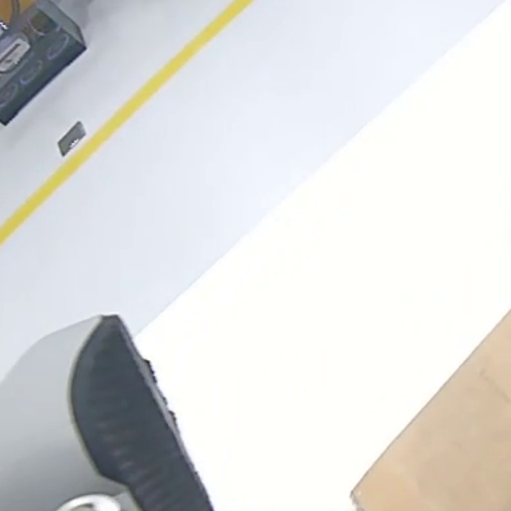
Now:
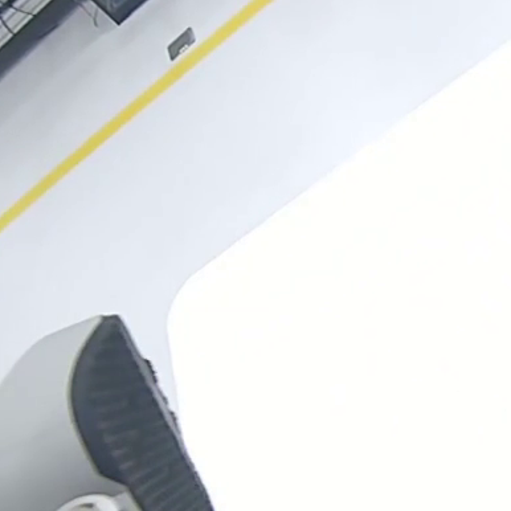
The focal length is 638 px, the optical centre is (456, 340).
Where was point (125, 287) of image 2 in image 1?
hidden
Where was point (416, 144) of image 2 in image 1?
[289, 234]
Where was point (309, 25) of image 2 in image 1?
[199, 109]
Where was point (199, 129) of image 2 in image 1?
[97, 222]
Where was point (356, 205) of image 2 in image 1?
[236, 301]
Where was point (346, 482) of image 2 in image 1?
out of view
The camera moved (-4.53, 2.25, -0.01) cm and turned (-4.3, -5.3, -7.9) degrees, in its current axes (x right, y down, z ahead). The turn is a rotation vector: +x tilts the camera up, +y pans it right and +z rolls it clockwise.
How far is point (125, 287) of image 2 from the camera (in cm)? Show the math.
Same point in image 1: hidden, so can't triangulate
Estimated depth: about 178.1 cm
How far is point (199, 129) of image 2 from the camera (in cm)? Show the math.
Same point in image 1: (97, 222)
Lens distortion: too large to triangulate
Estimated depth: about 194.7 cm
